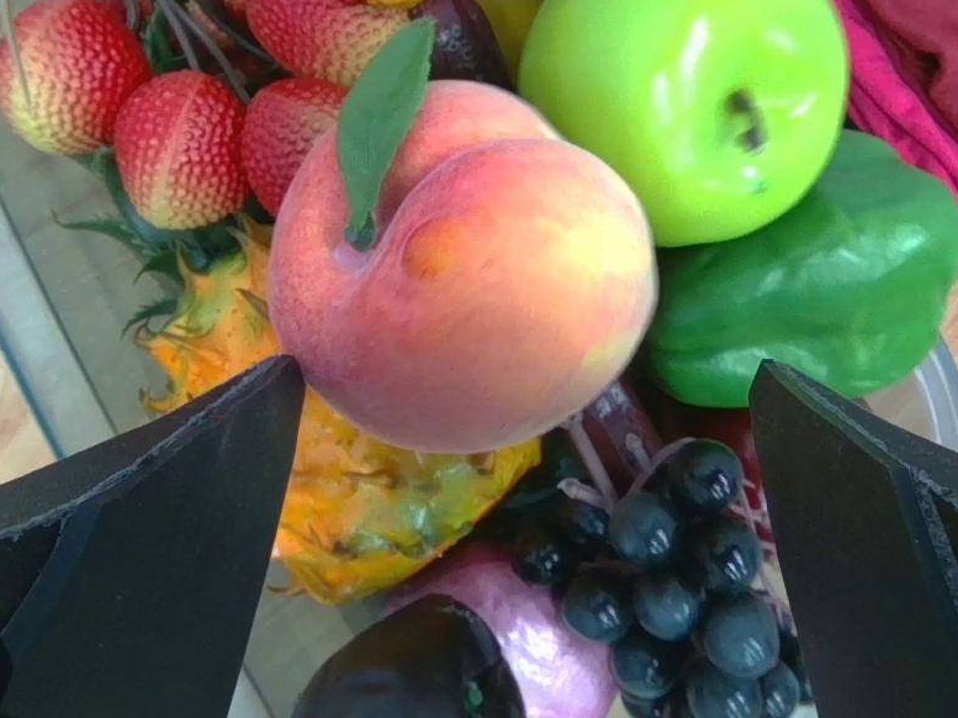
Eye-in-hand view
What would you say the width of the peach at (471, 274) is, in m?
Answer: I'd say 0.069 m.
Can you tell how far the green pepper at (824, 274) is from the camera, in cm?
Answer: Depth: 20.6 cm.
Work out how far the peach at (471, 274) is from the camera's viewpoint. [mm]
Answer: 125 mm or so.
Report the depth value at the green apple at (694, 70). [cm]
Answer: Its depth is about 17.0 cm.
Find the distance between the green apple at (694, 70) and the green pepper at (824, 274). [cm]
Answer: They're about 6.9 cm apart.
